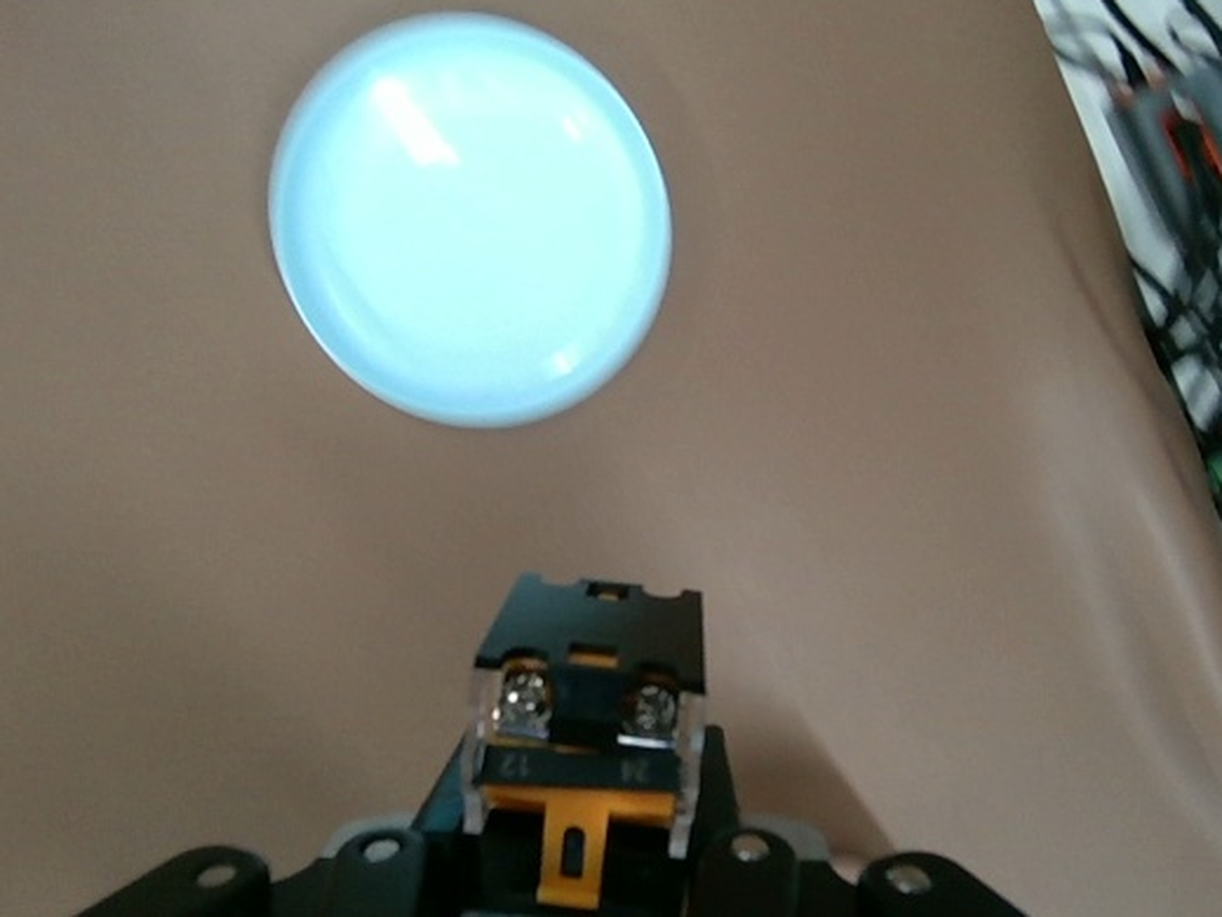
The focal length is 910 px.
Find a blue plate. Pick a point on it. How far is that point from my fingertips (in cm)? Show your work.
Where the fingertips would meet: at (589, 810), depth ≈ 16.4 cm
Blue plate: at (468, 210), depth ≈ 44.8 cm
Ahead = object depth - fingertip depth = 44.8 - 16.4 = 28.4 cm
Right of the fingertips ≈ -7.7 cm
Down from the fingertips ≈ -18.8 cm
Total distance = sqrt(ahead^2 + right^2 + down^2) = sqrt(28.4^2 + (-7.7)^2 + (-18.8)^2) = 34.9 cm
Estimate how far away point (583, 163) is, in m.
0.453
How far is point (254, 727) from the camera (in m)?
0.483
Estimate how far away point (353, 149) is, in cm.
42.8
